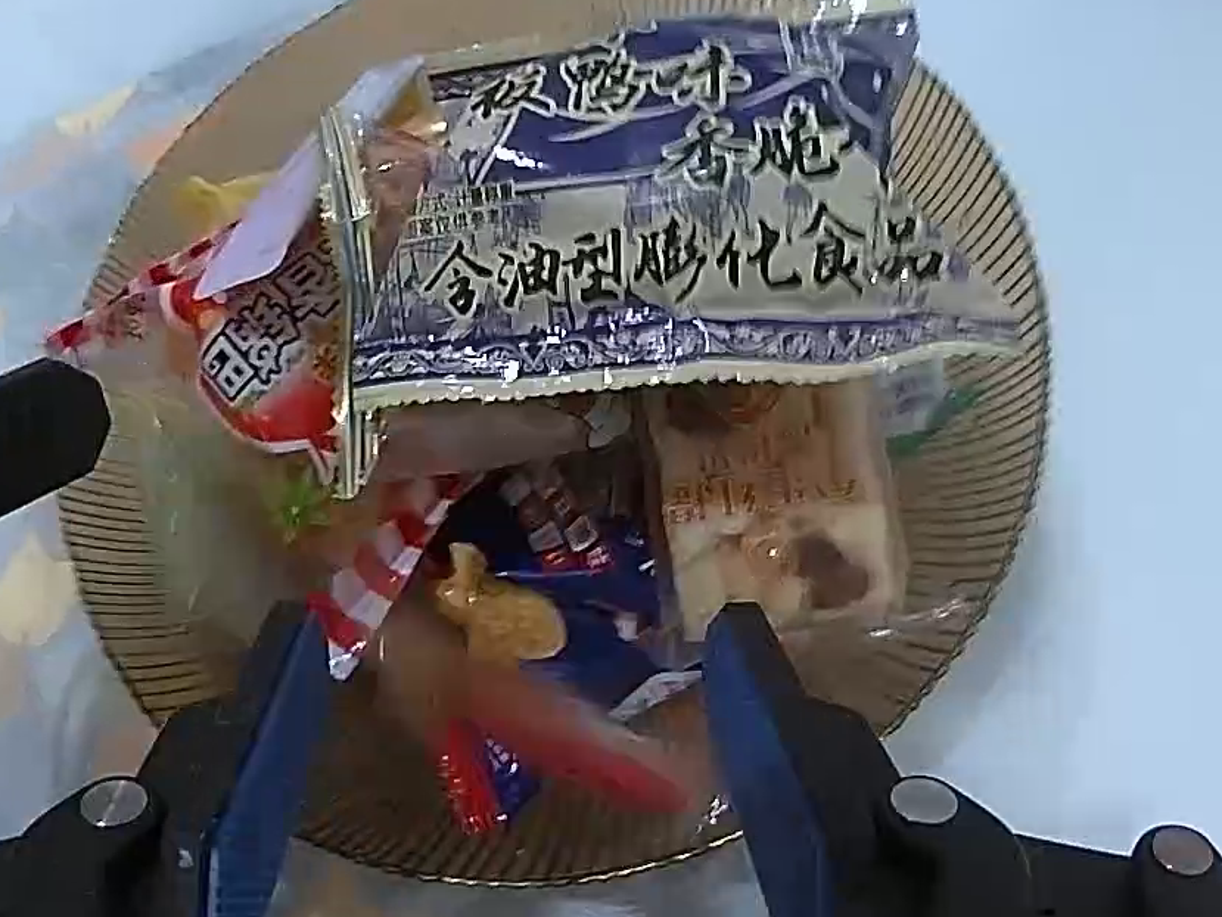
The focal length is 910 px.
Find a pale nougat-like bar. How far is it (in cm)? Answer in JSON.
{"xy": [777, 504], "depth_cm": 17.7}
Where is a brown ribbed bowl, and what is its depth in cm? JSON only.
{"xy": [966, 497], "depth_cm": 17.9}
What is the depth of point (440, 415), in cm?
18.7
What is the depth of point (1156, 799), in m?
0.194
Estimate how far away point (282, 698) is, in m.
0.099
